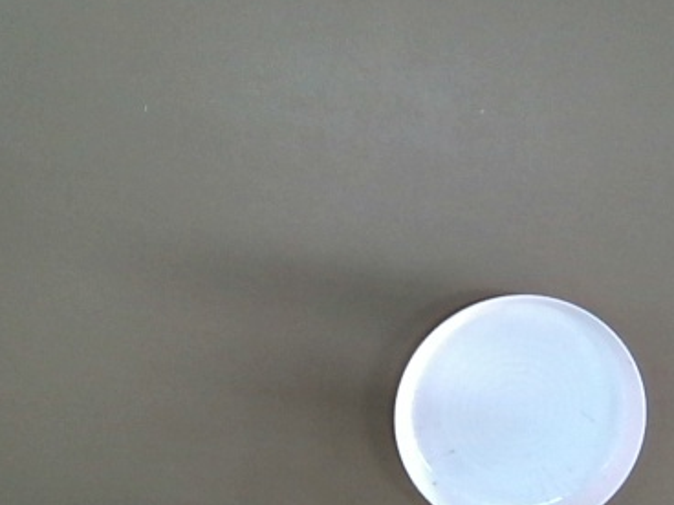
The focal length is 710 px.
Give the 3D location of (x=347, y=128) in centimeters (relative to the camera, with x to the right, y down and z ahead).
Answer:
(0.8, -8.8, 51.4)

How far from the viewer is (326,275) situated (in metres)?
0.525

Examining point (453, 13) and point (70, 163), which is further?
point (70, 163)

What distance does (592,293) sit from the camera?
1.675 feet

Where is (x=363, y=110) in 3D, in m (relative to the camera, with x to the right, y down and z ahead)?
(0.020, -0.101, 0.512)

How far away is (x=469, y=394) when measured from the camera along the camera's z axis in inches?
20.44

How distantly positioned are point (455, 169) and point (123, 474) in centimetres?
34.2

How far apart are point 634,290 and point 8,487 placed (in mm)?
500

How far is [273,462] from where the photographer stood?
0.542 metres

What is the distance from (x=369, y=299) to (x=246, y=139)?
0.145m

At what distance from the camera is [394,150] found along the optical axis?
1.682ft

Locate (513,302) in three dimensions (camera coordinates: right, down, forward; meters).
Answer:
(0.129, 0.037, 0.505)

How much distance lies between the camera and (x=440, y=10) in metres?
0.500

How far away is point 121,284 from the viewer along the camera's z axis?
21.17 inches

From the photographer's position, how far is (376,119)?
511 mm

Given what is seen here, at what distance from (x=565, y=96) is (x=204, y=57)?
0.849 feet

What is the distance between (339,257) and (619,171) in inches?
8.41

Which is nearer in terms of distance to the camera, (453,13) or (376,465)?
(453,13)

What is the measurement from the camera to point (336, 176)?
1.698 ft
